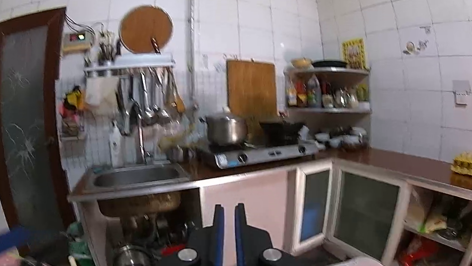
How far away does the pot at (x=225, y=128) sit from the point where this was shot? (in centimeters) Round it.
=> 127
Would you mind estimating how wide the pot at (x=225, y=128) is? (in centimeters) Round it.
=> 23
